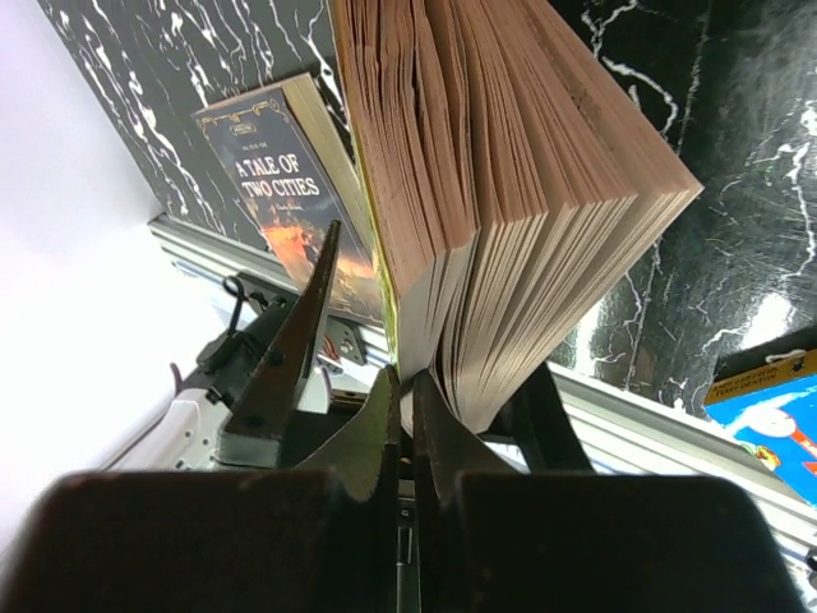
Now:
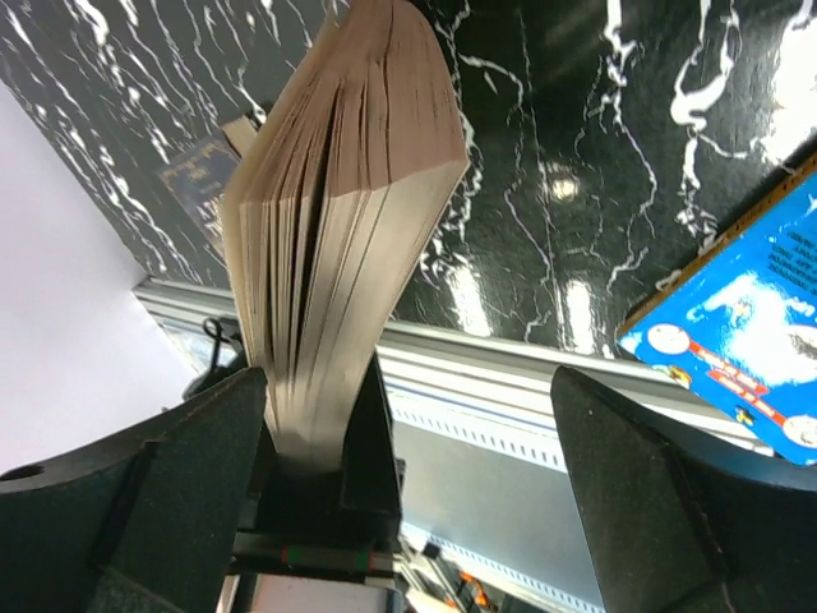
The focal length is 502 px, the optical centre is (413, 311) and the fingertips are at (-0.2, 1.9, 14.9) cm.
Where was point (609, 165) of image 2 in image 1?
[758, 222]
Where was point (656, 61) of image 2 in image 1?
out of view
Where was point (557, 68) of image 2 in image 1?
[732, 100]
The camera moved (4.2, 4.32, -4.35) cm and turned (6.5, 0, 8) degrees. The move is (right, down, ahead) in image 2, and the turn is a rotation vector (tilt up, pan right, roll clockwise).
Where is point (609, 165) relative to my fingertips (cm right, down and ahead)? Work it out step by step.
Match in image 1: (758, 222)
Lens distortion: small
Without the rotation = (758, 222) rotated by (-6.5, 0, -8) degrees = (740, 234)
Parallax in x = 740 - 609 = 131 px
Pixels from centre = 740 - 413 = 327 px
Depth = (focal length * move right - pixels from centre * move ahead) / parallax = (502 * 4.2 - 327 * (-4.35)) / 131 = (2108.4 - (-1422.45)) / 131 = 3530.85 / 131 = 27.0 cm
Right of the camera = (x - centre x) * depth / focal length = (609 - 413) * 27.0 / 502 = 10.5 cm
Down from the camera = (y - centre y) * depth / focal length = (165 - 311) * 27.0 / 502 = -7.9 cm
Offset = (right, down, depth) - fingertips = (10.5, -7.9, 27.0) - (-0.2, 1.9, 14.9) = (10.7, -9.8, 12.1) cm
Would the fingertips close on that exact spot? no
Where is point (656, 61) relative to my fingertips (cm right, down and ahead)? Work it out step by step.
Match in image 1: out of view, so can't triangulate
Depth: about 22.2 cm
Right of the camera: about 10.9 cm
Down from the camera: about -11.2 cm
Offset = (right, down, depth) - fingertips = (10.9, -11.2, 22.2) - (-0.2, 1.9, 14.9) = (11.1, -13.1, 7.3) cm
Would the fingertips close on that exact spot? no
